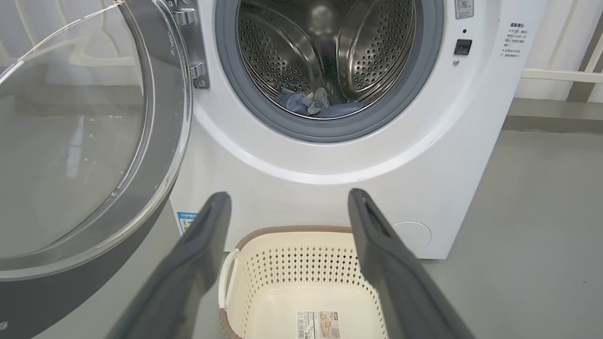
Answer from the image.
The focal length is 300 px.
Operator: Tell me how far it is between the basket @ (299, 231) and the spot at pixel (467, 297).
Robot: About 345 millimetres
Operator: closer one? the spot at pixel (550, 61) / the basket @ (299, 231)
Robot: The basket @ (299, 231)
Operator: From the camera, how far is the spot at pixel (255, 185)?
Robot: About 530 millimetres
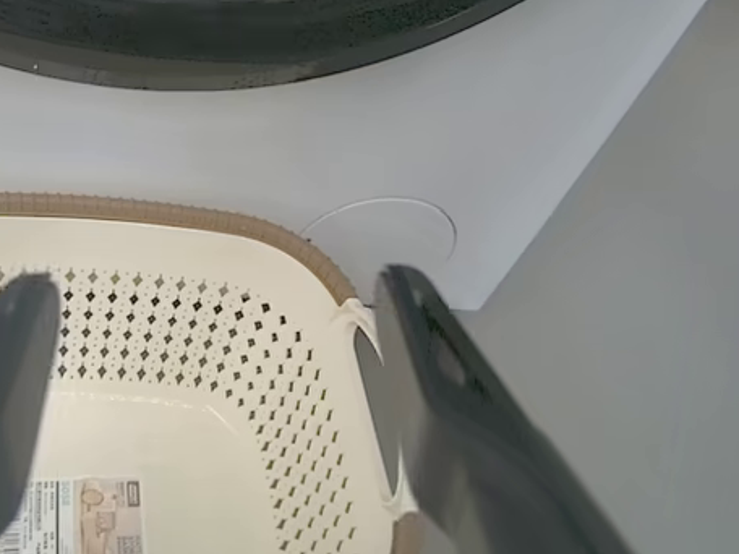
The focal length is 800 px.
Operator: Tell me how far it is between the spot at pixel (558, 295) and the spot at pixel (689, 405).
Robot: About 113 millimetres
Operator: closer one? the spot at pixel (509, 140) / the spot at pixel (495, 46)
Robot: The spot at pixel (495, 46)
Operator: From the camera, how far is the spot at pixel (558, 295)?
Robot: About 642 millimetres
